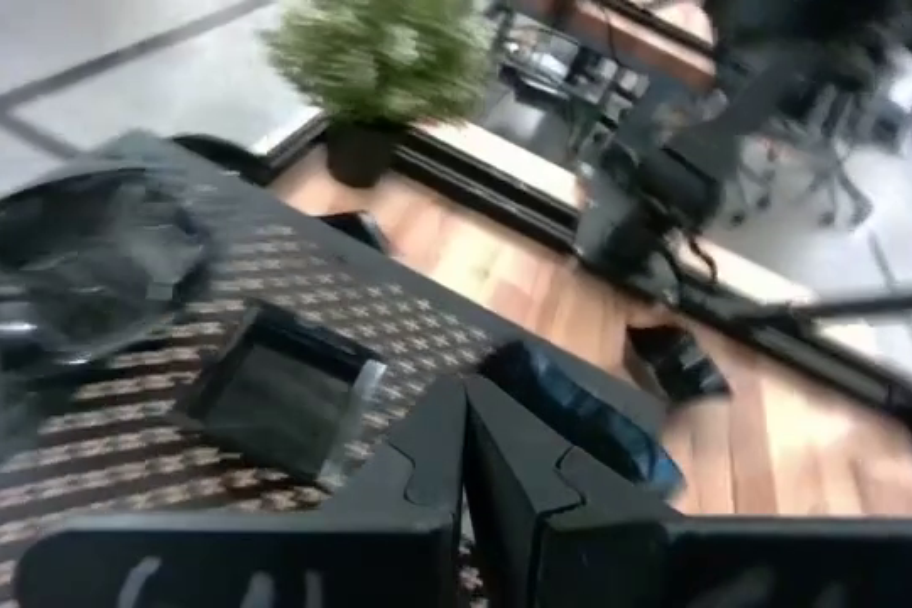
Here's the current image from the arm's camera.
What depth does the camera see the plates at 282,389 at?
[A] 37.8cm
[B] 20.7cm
B
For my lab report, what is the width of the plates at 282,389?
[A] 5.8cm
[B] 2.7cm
A
